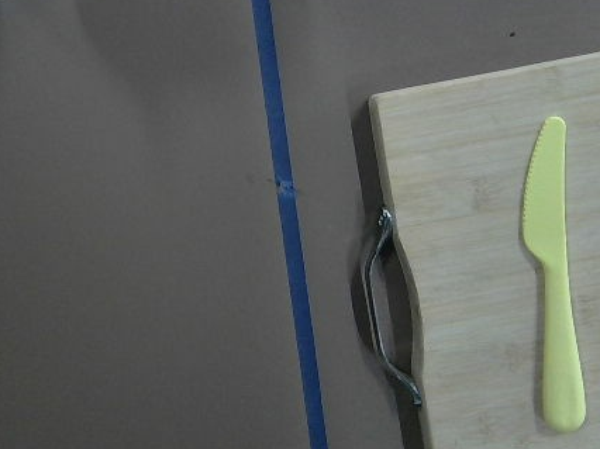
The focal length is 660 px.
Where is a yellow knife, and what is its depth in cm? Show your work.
Position in the image: (545, 180)
Endpoints: (540, 130), (562, 431)
Size in pixels = sqrt((562 - 540)^2 + (431 - 130)^2) = 302 px
Actual size: about 17.0 cm
Distance = focal length * actual size / size in pixels = 660 * 17.0 / 302 = 37.2 cm
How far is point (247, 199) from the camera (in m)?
0.37
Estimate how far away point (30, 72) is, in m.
0.36
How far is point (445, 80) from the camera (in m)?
0.36
